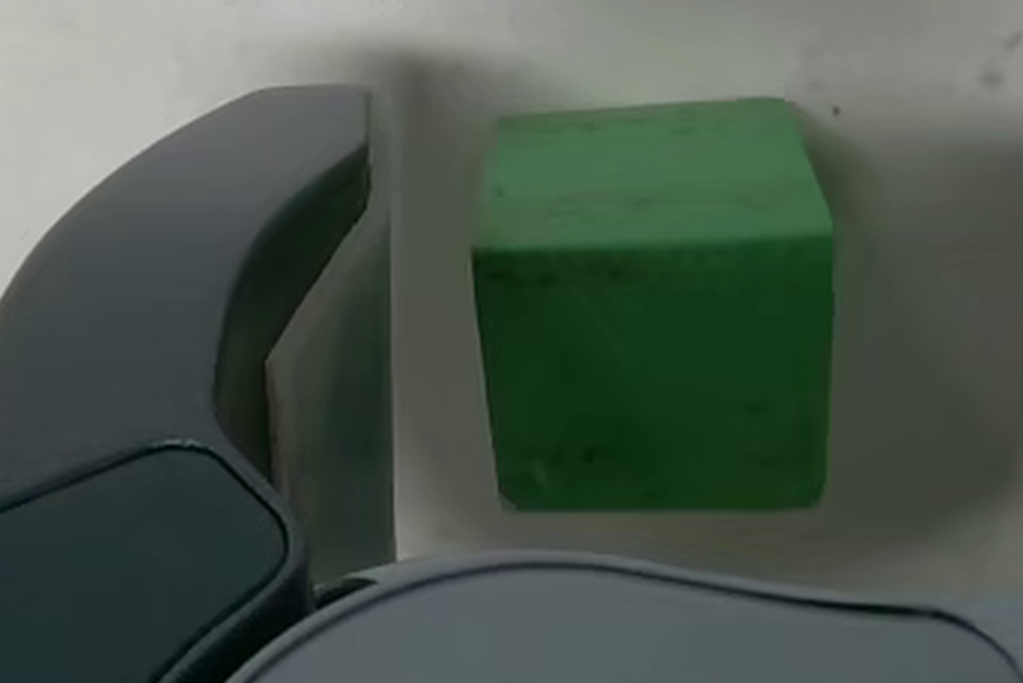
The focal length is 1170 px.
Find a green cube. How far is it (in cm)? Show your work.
Pixel: (654, 305)
Edges: (479, 309), (834, 303)
Size in pixels = √((834 − 479)² + (309 − 303)²) = 355 px
Actual size ≈ 3.7 cm
Distance = focal length × actual size / size in pixels = 1170 × 3.7 / 355 = 12.2 cm
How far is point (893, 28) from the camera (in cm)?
14.8
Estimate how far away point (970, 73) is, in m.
0.15
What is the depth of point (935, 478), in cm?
18.1
